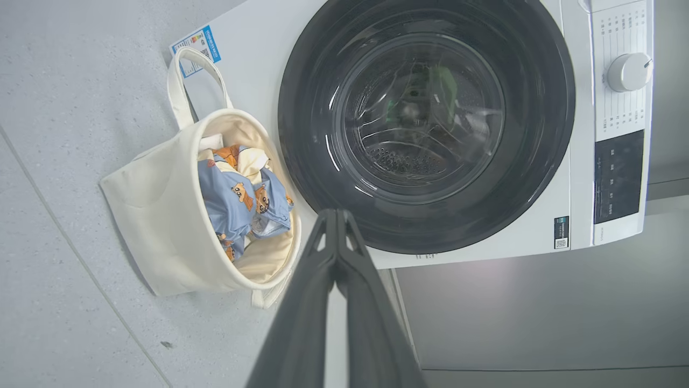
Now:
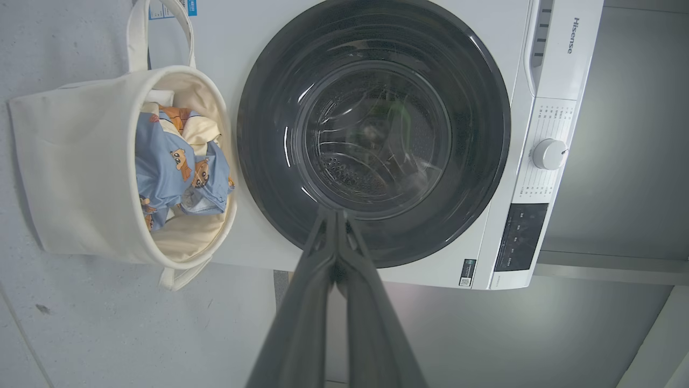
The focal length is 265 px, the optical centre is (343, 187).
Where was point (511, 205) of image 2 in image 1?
[596, 143]
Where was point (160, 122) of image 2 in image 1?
[216, 164]
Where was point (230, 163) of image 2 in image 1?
[284, 182]
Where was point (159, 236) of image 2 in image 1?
[242, 263]
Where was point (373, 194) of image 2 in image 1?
[430, 174]
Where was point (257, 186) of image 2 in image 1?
[314, 197]
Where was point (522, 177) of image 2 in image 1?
[601, 107]
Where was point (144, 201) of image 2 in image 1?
[221, 237]
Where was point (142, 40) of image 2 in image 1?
[181, 97]
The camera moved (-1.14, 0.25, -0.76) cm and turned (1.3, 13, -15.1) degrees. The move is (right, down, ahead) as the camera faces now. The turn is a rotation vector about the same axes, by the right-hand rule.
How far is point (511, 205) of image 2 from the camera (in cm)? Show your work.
Match in image 1: (596, 143)
Lens distortion: too large to triangulate
Estimated depth ≈ 50.0 cm
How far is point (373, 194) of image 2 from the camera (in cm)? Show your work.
Match in image 1: (430, 174)
Lens distortion: small
Without the rotation = (430, 174) rotated by (-1.3, -13, 15.1) degrees = (367, 195)
Parallax in x = 367 − 373 = -6 px, too small to triangulate
Estimated depth ≈ 54.1 cm
